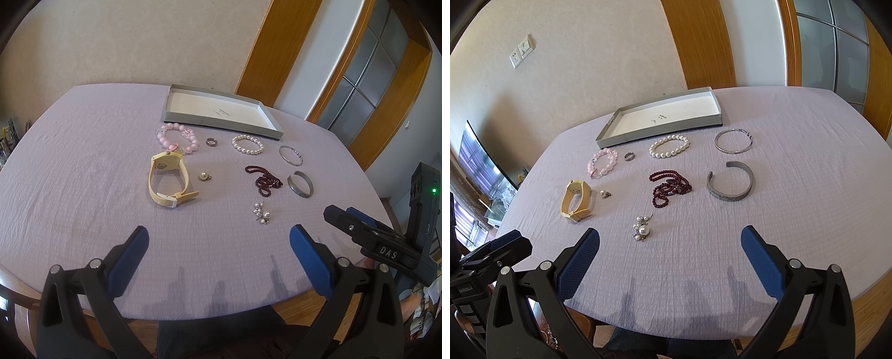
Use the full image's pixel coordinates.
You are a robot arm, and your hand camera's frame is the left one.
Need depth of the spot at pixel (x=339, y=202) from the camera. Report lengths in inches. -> 13.6
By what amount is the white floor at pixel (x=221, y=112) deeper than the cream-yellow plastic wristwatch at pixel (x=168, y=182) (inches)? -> 7.6
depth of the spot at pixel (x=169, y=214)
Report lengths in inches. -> 8.3
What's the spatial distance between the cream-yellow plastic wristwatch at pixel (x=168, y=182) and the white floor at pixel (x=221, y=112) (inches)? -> 11.1
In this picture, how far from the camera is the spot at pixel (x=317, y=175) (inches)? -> 15.2
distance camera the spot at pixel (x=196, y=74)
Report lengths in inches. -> 19.2
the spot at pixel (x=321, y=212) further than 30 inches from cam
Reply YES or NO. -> NO
